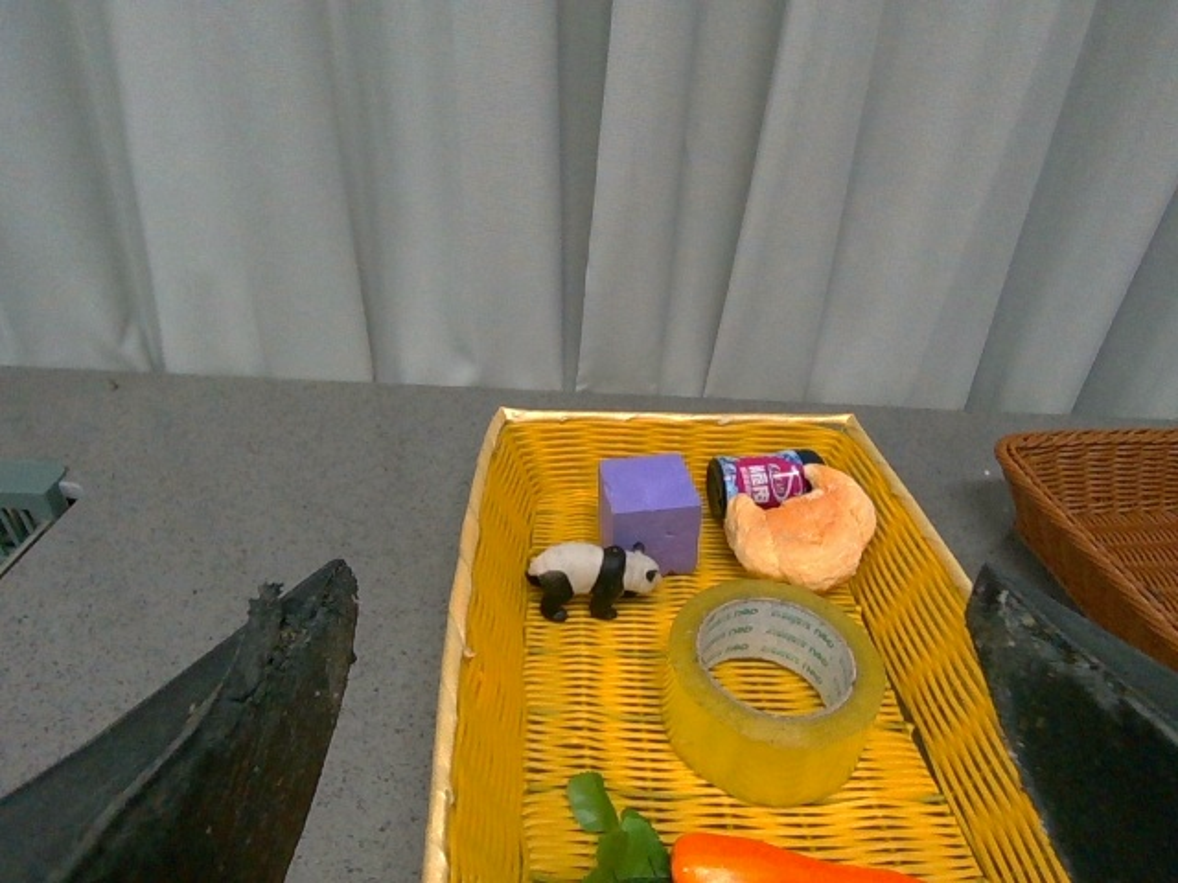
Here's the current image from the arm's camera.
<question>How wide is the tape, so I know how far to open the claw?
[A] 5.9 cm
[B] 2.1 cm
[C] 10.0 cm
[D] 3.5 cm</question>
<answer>[C] 10.0 cm</answer>
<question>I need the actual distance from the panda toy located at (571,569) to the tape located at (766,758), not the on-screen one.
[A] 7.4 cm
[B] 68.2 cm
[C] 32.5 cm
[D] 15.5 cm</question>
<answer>[D] 15.5 cm</answer>
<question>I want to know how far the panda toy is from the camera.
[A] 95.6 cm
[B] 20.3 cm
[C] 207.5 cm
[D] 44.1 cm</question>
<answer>[D] 44.1 cm</answer>
